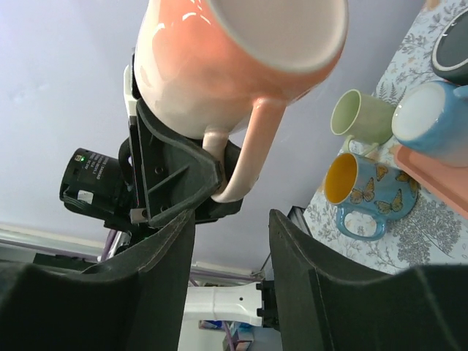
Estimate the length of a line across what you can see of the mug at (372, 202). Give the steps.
True span ≈ 12.7 cm
Opposite edges: (325, 185), (405, 214)
Span in pixels = √((405 - 325)² + (214 - 185)²) = 85 px
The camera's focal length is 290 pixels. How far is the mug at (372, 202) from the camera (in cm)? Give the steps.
Distance = focal length · true span / span in pixels = 290 · 12.7 / 85 = 43.3 cm
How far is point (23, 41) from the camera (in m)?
0.563
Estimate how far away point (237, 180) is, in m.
0.142
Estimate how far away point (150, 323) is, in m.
0.073
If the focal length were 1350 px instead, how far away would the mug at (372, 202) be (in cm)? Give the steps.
Distance = focal length · true span / span in pixels = 1350 · 12.7 / 85 = 201.7 cm
